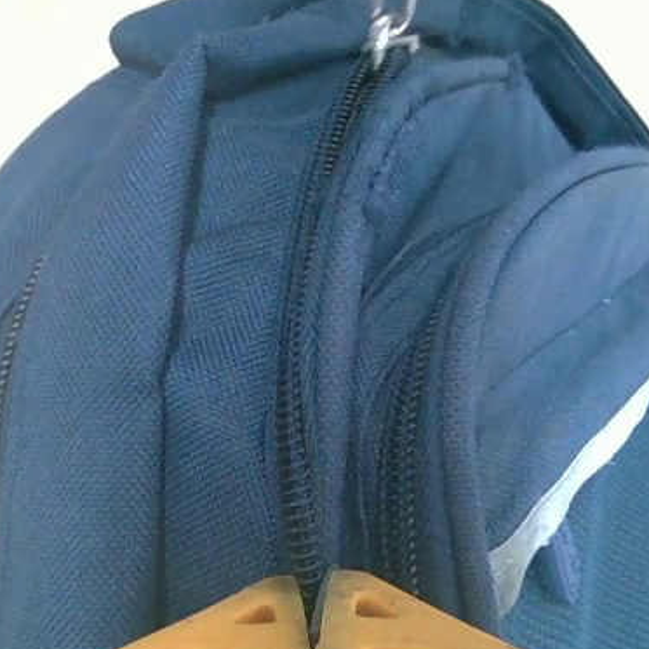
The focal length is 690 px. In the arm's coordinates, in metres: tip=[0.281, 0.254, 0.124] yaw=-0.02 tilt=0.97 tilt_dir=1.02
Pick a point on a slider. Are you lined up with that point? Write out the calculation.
Slider: at (392, 13)
Where the gripper would land if it went straight down: (73, 602)
Error right in the picture ≈ 0.034 m
Error up in the picture ≈ 0.140 m
Picture right, in the arm's axes = (cos(yaw), sin(yaw)) = (cos(-0.02), sin(-0.02)) = (1.000, -0.020)
Picture up, in the arm's axes = (-sin(yaw), cos(yaw)) = (0.020, 1.000)
Move = error right × picture right + error up × picture up = 0.034 × (1.000, -0.020) + 0.140 × (0.020, 1.000) = (0.037, 0.139) m
Target = tip + move = (0.281, 0.254) + (0.037, 0.139) = (0.318, 0.393) m
Length of the move = √(0.037² + 0.139²) = 0.144 m
Lined up (within 0.02 m)? 0.144 ≥ 0.02, so no
